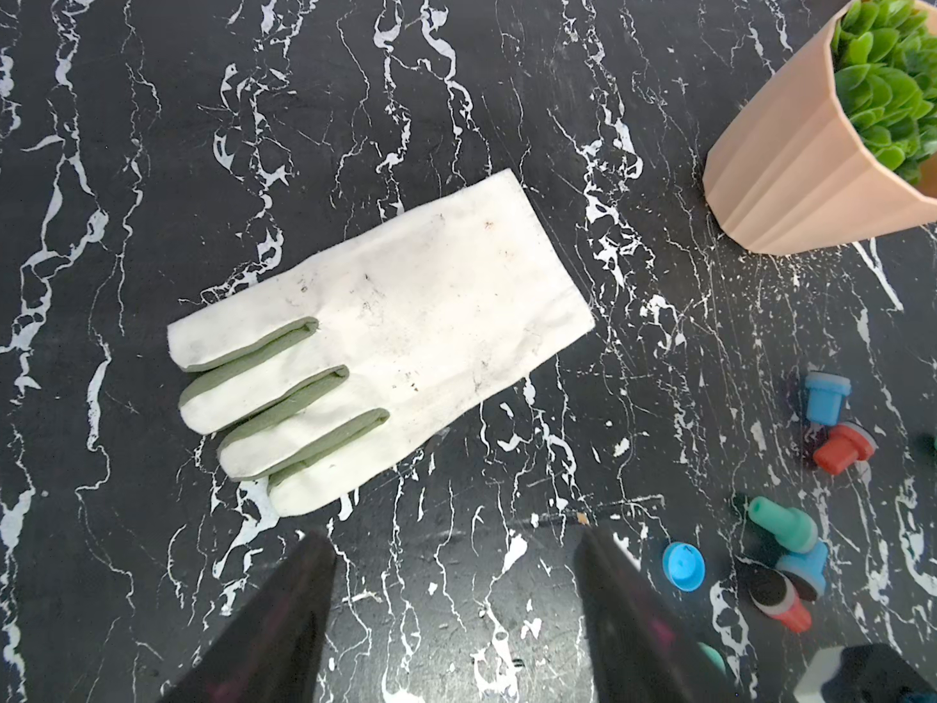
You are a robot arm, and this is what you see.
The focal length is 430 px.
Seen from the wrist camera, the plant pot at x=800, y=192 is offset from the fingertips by 9 inches to the right.
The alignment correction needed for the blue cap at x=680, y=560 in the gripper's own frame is 6 inches to the right and 7 inches down.
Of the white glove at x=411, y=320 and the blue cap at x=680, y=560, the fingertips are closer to the white glove.
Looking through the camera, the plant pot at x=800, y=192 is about 11 inches away.
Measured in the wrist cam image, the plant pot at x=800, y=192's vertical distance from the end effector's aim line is 1 inch up.
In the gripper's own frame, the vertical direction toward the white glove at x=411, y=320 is down.
